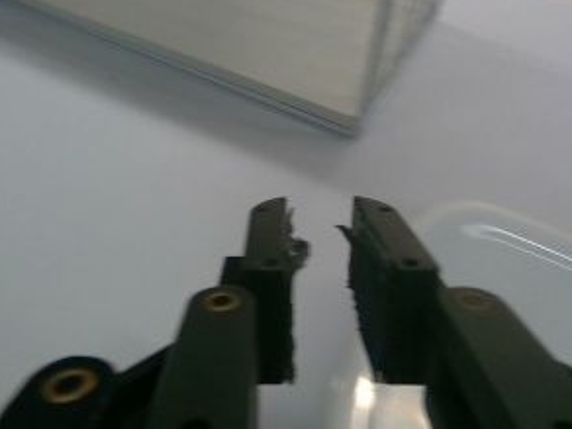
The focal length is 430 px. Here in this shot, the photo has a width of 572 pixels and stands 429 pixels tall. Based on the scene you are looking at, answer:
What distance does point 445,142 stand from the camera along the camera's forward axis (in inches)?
10.23

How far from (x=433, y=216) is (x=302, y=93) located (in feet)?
0.35

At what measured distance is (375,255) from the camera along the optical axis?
82 millimetres

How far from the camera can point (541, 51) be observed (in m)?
0.31

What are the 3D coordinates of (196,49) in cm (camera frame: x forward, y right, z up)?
(28.7, -6.1, 11.2)

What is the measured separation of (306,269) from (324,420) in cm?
6.8

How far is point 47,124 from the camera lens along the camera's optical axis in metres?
0.27

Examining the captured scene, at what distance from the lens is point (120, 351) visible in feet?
0.61

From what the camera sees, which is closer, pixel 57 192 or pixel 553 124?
pixel 57 192

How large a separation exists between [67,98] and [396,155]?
21.7 cm

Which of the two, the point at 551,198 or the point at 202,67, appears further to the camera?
the point at 202,67

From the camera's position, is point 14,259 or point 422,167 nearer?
point 14,259

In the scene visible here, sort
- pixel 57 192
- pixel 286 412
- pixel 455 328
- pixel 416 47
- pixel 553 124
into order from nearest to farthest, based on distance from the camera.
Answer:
pixel 455 328, pixel 286 412, pixel 57 192, pixel 553 124, pixel 416 47

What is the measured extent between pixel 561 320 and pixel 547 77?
0.18 metres

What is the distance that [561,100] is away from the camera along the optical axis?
282 mm

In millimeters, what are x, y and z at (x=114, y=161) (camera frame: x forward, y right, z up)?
(249, -101, 31)

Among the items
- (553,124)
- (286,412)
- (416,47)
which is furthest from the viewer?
(416,47)

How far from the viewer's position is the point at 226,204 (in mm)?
232

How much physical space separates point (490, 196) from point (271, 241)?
0.19 metres

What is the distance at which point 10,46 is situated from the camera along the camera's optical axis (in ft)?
1.03

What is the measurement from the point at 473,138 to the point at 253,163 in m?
0.14

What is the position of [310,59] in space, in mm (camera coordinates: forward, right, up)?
(283, 16, 103)

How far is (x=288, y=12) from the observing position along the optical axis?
31.5cm
